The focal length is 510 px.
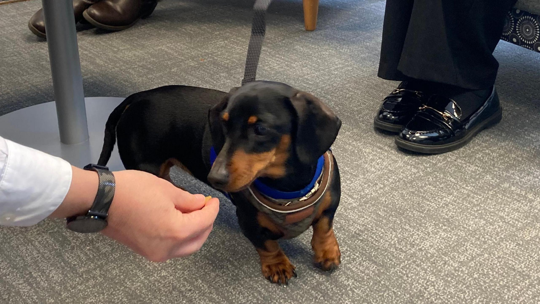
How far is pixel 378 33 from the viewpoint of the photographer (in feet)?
7.18

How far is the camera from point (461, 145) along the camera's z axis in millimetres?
1327

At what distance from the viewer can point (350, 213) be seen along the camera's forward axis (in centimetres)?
108

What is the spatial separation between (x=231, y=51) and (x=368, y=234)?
1.18m

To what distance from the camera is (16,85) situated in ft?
5.60

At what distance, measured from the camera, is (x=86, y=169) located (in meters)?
0.52

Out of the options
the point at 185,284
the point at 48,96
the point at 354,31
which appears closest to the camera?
the point at 185,284

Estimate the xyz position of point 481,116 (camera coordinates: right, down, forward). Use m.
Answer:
(0.56, -0.09, 1.36)

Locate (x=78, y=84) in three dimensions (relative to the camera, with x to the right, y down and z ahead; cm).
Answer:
(-47, -16, 126)

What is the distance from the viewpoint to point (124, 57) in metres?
1.96

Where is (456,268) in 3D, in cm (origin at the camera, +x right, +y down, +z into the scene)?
(34, 21, 93)

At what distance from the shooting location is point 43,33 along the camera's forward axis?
2.07m

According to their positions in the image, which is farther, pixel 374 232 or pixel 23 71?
pixel 23 71

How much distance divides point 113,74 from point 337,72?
785 millimetres

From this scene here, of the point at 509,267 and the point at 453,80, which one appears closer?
the point at 509,267

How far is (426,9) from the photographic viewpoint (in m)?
1.26

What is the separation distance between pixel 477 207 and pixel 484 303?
0.94 ft

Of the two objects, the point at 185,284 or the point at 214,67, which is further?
the point at 214,67

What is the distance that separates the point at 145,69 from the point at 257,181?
1.14 m

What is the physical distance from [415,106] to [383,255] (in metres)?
0.59

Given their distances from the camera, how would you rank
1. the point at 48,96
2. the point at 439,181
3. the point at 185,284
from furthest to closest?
the point at 48,96 > the point at 439,181 > the point at 185,284

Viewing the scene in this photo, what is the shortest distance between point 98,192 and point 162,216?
2.5 inches

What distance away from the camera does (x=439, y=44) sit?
1.27 meters
